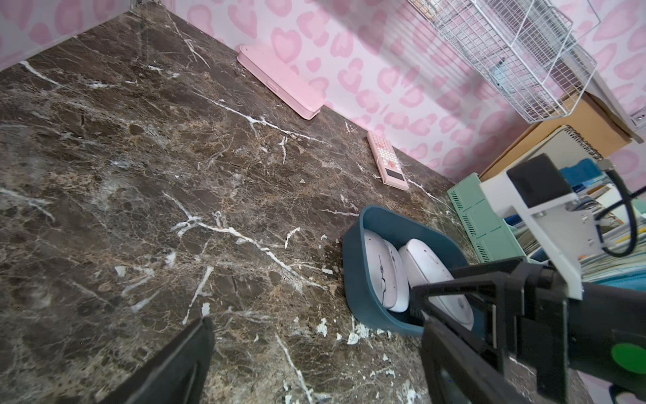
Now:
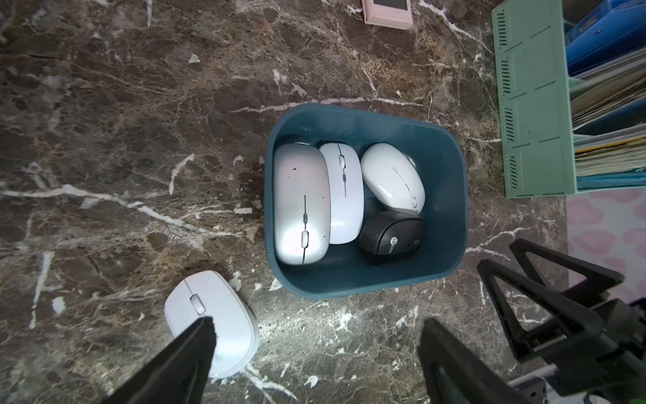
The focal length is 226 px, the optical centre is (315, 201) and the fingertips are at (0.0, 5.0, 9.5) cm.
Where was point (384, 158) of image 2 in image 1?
[420, 247]
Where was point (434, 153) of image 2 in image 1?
[447, 253]
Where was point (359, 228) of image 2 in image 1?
[408, 300]
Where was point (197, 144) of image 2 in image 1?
[301, 222]
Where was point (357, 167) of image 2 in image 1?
[397, 255]
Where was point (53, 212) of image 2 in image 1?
[220, 242]
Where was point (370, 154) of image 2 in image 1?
[409, 245]
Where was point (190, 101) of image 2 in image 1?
[299, 199]
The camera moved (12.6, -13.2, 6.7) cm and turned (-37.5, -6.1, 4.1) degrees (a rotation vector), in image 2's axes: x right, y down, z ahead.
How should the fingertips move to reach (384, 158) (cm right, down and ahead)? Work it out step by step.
Same point in image 1: (420, 247)
Lens distortion: small, but non-square pixels can throw off triangulation
Depth by eye ≈ 27.7 cm
Right of the camera ≈ 8.4 cm
Down from the camera ≈ -5.0 cm
Offset = (right, down, depth) - fingertips = (8.4, -5.0, 27.7) - (0.0, 5.0, 9.5) = (8.4, -10.0, 18.2) cm
Between the fingers? no
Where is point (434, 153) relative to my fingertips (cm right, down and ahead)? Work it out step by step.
Same point in image 1: (447, 253)
Lens distortion: small, but non-square pixels can throw off triangulation
Depth by eye ≈ 28.7 cm
Right of the camera ≈ 15.1 cm
Down from the camera ≈ -5.8 cm
Offset = (right, down, depth) - fingertips = (15.1, -5.8, 28.7) - (0.0, 5.0, 9.5) = (15.1, -10.8, 19.2) cm
Between the fingers? no
